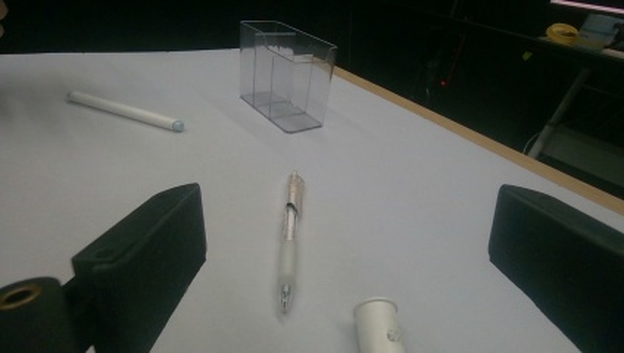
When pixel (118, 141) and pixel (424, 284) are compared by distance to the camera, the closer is pixel (424, 284).
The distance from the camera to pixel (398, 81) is 71.8in.
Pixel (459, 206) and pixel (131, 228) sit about 12.3in from each other.
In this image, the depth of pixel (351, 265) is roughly 9.2in.
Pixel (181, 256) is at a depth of 3.1in.
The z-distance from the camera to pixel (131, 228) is 2.7in.
